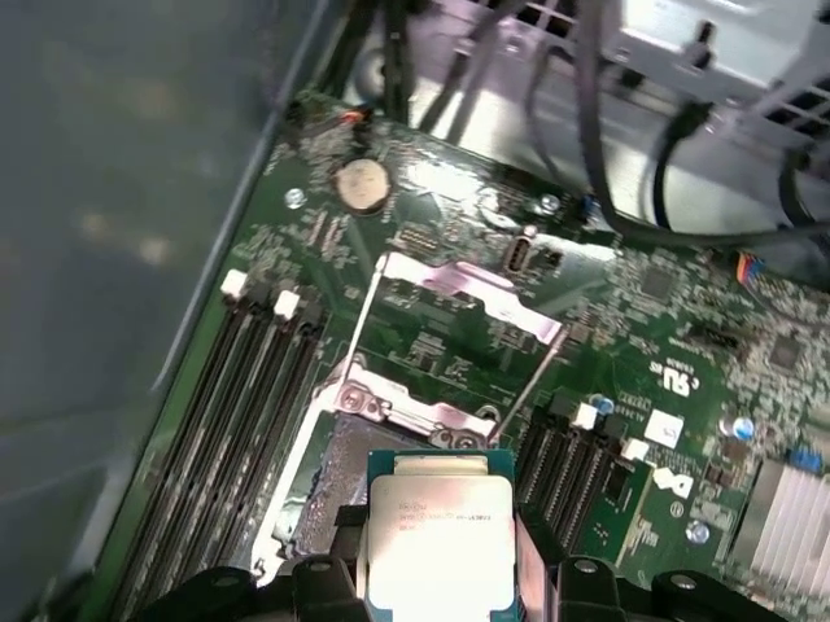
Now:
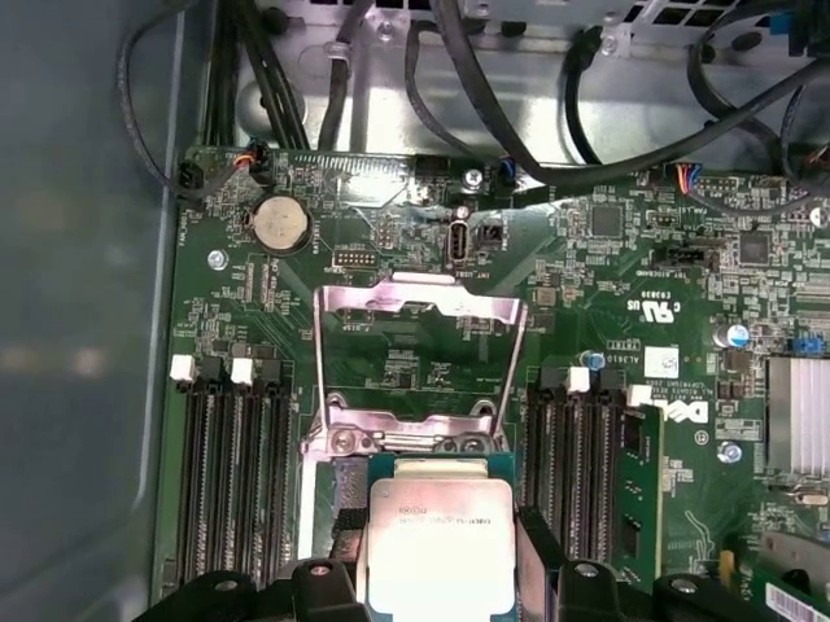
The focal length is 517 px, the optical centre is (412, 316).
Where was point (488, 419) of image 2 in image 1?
[491, 423]
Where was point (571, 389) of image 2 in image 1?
[575, 423]
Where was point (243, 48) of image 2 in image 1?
[378, 15]
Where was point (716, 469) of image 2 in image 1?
[680, 543]
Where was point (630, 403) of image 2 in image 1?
[625, 454]
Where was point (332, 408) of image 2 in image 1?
[354, 366]
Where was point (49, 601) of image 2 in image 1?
[62, 445]
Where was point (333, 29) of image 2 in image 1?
[468, 25]
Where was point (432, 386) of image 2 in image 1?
[448, 378]
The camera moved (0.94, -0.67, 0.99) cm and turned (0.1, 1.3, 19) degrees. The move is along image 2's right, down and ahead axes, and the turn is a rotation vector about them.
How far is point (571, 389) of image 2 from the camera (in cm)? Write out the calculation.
In image 1: (575, 423)
Lens distortion: small
With the camera's turn undone = (575, 423) rotated by (-0.1, -1.3, -19) degrees = (588, 367)
Parallax in y = 367 - 389 = -22 px
Pixels from centre = 367 - 316 = 51 px
Depth = (focal length × move down - pixels from centre × move ahead) / parallax = (517 × (-0.67) - 51 × 0.99) / (-22) = (-346.39 - 50.49) / (-22) = -396.88 / (-22) = 18.0 cm
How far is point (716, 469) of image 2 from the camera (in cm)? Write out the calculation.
In image 1: (680, 543)
Lens distortion: small
With the camera's turn undone = (680, 543) rotated by (-0.1, -1.3, -19) degrees = (724, 445)
Parallax in y = 445 - 469 = -24 px
Pixels from centre = 445 - 316 = 129 px
Depth = (focal length × move down - pixels from centre × move ahead) / parallax = (517 × (-0.67) - 129 × 0.99) / (-24) = (-346.39 - 127.71) / (-24) = -474.1 / (-24) = 19.8 cm
